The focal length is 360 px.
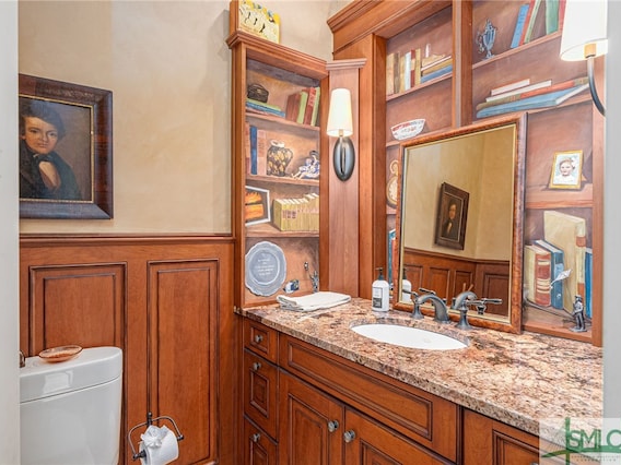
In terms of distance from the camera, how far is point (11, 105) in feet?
1.91

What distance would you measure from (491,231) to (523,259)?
0.15m

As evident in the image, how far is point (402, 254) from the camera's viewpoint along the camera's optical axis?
1.84 meters

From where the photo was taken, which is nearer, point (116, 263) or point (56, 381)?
point (56, 381)

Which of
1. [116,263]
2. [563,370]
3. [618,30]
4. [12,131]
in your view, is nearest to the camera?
[618,30]

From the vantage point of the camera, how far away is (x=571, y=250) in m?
1.32

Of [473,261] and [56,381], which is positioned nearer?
[56,381]

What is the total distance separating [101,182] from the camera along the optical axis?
59.5 inches

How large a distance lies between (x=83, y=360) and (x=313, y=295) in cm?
112

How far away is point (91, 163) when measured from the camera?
4.88ft

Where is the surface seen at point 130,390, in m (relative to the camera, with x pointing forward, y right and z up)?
(1.59, -0.80, -0.70)

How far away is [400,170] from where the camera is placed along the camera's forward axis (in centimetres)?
186

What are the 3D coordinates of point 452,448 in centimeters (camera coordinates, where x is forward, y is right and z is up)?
(94, 36, -55)

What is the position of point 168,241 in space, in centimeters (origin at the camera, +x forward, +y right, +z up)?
(168, -67, -4)

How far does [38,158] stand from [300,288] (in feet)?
4.56

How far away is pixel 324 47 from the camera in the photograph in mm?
2262

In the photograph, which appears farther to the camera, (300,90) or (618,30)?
(300,90)

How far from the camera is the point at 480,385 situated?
933 mm

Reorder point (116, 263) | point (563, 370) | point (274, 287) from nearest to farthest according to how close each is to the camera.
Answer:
1. point (563, 370)
2. point (116, 263)
3. point (274, 287)

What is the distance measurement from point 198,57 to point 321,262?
1.29m

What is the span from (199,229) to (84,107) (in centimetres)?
71

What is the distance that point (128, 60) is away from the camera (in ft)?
5.17

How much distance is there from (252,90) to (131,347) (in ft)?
4.63
